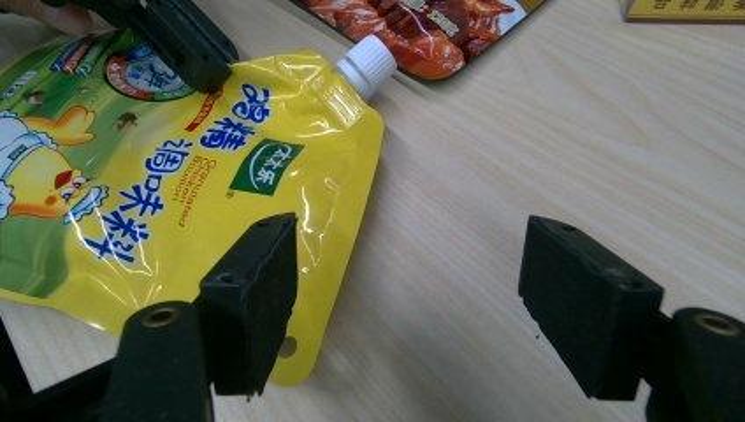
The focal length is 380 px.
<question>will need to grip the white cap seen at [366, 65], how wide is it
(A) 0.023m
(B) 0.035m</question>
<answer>A</answer>
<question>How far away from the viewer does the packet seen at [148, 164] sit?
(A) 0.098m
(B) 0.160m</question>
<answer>B</answer>
